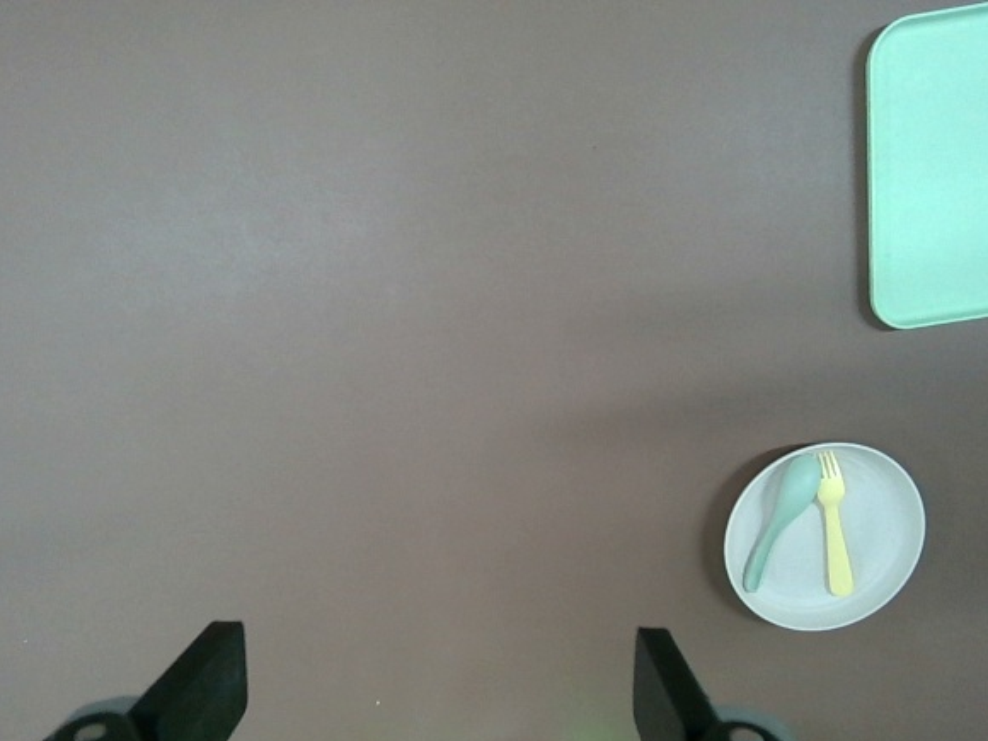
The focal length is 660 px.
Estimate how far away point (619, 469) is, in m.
0.652
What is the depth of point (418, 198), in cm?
59.2
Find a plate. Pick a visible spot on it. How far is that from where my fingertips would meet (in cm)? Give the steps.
Where the fingertips would meet: at (440, 665), depth ≈ 16.4 cm
Plate: at (883, 506), depth ≈ 65.7 cm
Ahead = object depth − fingertip depth = 65.7 − 16.4 = 49.3 cm
Right of the fingertips ≈ 41.2 cm
Down from the fingertips ≈ 2.9 cm
Straight-line distance = √(ahead² + right² + down²) = √(49.3² + 41.2² + 2.9²) = 64.3 cm
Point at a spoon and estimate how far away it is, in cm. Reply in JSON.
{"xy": [801, 481], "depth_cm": 63.8}
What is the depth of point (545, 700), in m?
0.708
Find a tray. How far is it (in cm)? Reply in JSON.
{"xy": [944, 68], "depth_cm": 57.2}
